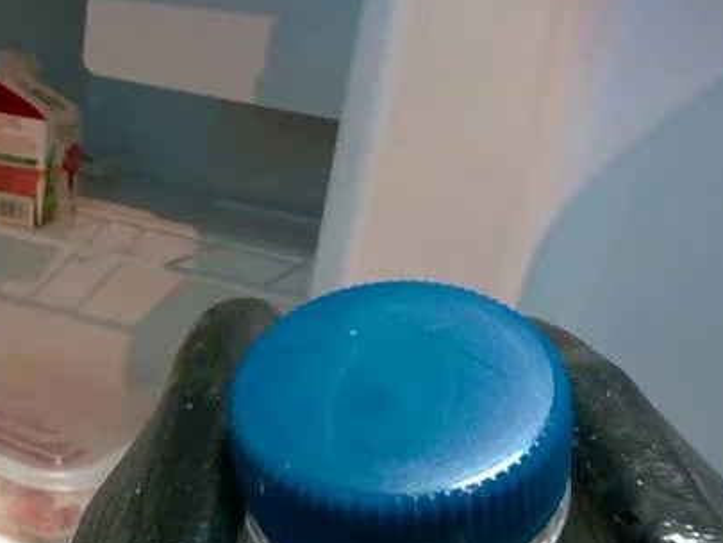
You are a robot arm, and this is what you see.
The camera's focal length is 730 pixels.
The z-distance from the camera to the surface at (516, 147) is 176 mm.
By my estimate, the surface at (497, 377) is 65 mm from the camera.
Measured in 3D, the distance from the surface at (165, 263) to the surface at (131, 372) is 86 mm.
Of the two, the surface at (165, 263) and the surface at (586, 174), the farther is the surface at (165, 263).
In the depth comparison of the surface at (463, 217) and the surface at (38, 395), the closer one is the surface at (463, 217).
Going straight from the surface at (516, 147) to the surface at (497, 377) covers 121 mm.
